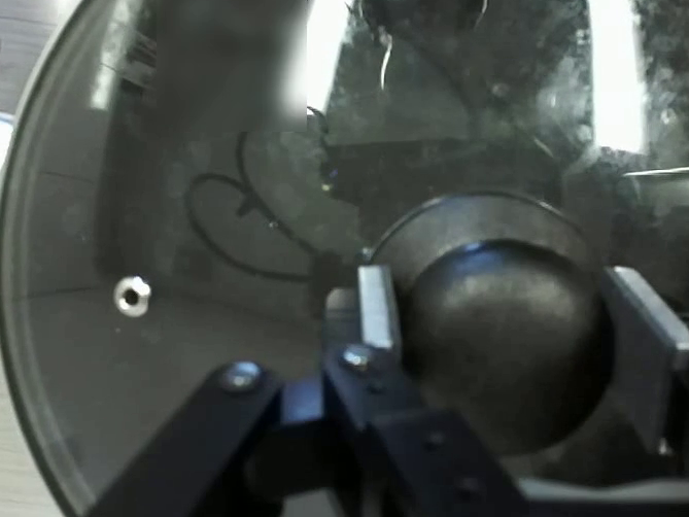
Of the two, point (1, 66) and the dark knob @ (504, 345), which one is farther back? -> It would be point (1, 66).
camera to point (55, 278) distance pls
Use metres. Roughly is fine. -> That's 0.19 m.
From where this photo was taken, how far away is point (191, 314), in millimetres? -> Roughly 185 mm.
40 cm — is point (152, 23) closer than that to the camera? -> yes
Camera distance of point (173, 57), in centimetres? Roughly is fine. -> Approximately 18 cm.
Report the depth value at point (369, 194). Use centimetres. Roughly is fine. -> 18 cm.
